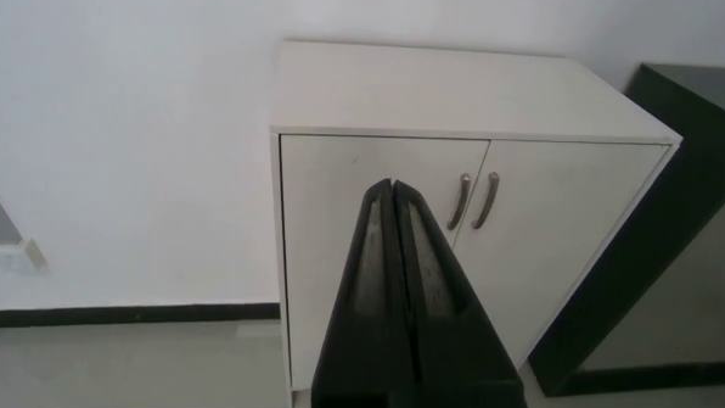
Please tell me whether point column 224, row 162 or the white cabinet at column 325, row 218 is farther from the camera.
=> Point column 224, row 162 lies farther out.
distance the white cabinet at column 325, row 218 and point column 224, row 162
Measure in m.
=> ~0.379m
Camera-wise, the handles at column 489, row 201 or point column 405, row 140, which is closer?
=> Point column 405, row 140, by the look of it.
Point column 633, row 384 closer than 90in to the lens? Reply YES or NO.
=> YES
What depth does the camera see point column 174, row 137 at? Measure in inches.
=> Its depth is about 29.9in.
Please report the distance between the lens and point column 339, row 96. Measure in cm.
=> Roughly 50.6cm from the viewpoint.
